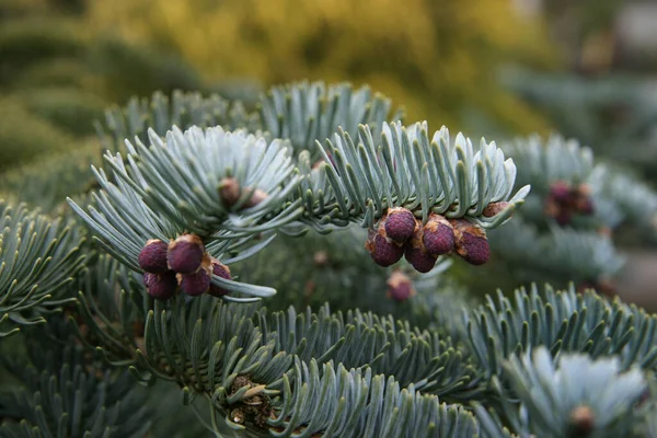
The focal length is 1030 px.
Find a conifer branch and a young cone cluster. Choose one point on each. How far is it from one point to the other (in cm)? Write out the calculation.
Conifer branch: pixel (321, 112), depth ≈ 32.1 cm
Young cone cluster: pixel (427, 239), depth ≈ 23.8 cm
Gap across the image ≈ 4.6 cm
Depth gap = 32.1 - 23.8 = 8.3 cm
Distance = √(gap across the image² + depth gap²) = √(4.6² + 8.3²) = 9.5 cm
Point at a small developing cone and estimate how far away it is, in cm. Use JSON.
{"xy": [418, 252], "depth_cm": 24.4}
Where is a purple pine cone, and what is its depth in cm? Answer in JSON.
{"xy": [471, 242], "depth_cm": 24.2}
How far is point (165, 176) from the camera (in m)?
0.226
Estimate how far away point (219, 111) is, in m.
0.330
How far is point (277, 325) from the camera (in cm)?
27.1
